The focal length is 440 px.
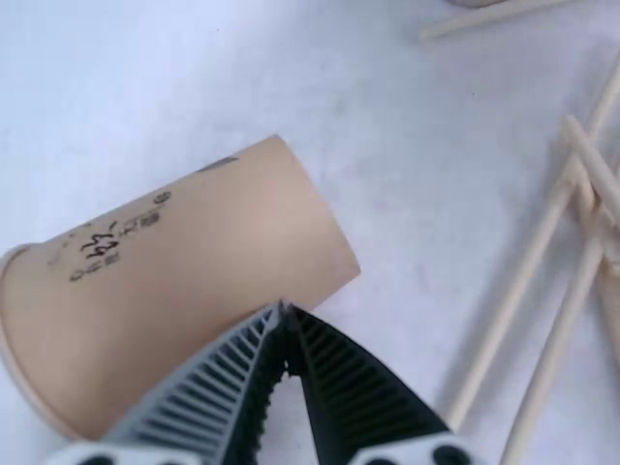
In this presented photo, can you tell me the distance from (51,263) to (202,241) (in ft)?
0.133

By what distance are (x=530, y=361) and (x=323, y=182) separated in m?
0.093

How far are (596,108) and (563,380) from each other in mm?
91

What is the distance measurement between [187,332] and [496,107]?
0.131m

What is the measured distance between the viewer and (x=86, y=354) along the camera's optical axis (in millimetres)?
111

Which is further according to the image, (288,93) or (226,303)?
(288,93)

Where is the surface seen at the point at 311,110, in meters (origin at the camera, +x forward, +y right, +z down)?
(0.180, 0.000, -0.050)

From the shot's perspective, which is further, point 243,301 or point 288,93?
point 288,93

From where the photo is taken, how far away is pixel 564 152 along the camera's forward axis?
0.149 meters

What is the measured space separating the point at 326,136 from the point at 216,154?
48 mm

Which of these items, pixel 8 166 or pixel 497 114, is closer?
pixel 497 114

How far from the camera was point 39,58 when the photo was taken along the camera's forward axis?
233 mm

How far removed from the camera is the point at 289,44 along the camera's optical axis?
0.626ft

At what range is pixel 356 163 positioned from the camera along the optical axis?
6.63 inches

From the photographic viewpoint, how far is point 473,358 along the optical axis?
14.0 cm

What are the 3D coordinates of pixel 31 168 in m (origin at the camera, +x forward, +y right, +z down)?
(0.214, -0.136, -0.032)

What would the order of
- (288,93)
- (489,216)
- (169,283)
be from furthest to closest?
1. (288,93)
2. (489,216)
3. (169,283)

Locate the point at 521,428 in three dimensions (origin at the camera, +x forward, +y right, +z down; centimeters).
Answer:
(13.0, 6.2, 5.8)

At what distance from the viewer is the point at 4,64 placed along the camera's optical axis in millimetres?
241

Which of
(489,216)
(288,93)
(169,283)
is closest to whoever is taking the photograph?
(169,283)

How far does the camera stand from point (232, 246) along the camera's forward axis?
121mm

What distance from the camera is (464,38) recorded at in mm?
169

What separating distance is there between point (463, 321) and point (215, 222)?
8.6cm
